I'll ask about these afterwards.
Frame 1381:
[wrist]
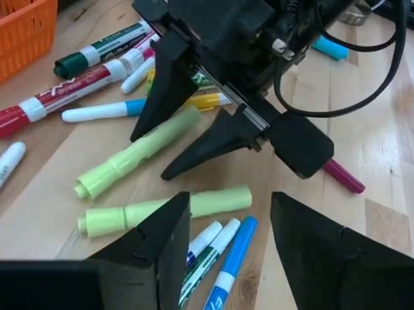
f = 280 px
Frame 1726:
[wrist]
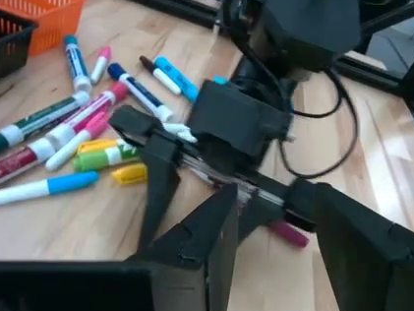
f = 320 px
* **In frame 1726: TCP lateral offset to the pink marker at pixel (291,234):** right 3 cm
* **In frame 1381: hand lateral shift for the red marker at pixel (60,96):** left 13 cm
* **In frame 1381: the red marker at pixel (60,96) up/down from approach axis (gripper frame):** up 3 cm
